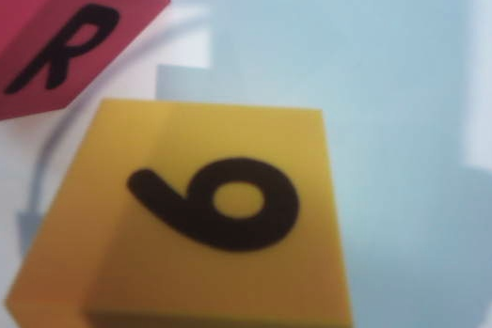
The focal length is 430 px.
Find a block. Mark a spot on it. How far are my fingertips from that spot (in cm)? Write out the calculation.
Where the fingertips would meet: at (197, 313), depth ≈ 9.6 cm
Block: at (187, 242), depth ≈ 6.6 cm
Forward = object depth - fingertip depth = 6.6 - 9.6 = -3.0 cm
Right of the fingertips ≈ 0.1 cm
Down from the fingertips ≈ -2.2 cm
Straight-line distance = sqrt(forward^2 + right^2 + down^2) = sqrt((-3.0)^2 + 0.1^2 + (-2.2)^2) = 3.7 cm
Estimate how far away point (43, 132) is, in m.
0.14
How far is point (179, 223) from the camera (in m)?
0.07
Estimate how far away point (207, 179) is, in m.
0.08
